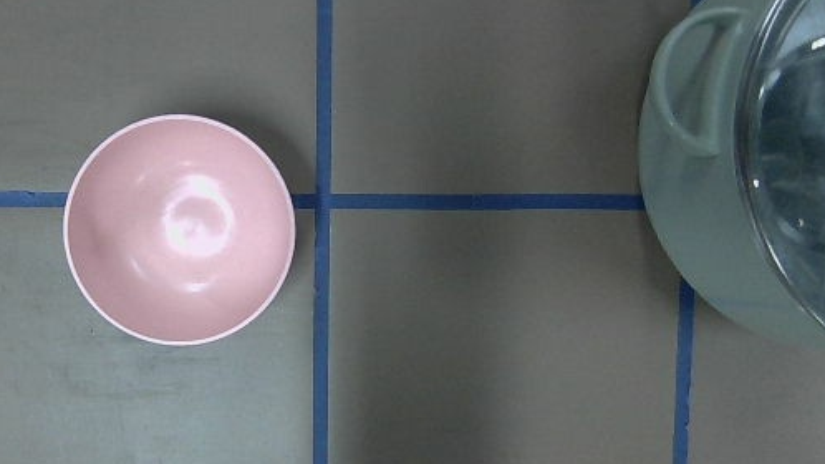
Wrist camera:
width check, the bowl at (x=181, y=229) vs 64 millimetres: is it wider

yep

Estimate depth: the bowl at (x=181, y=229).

approximately 19.4 inches

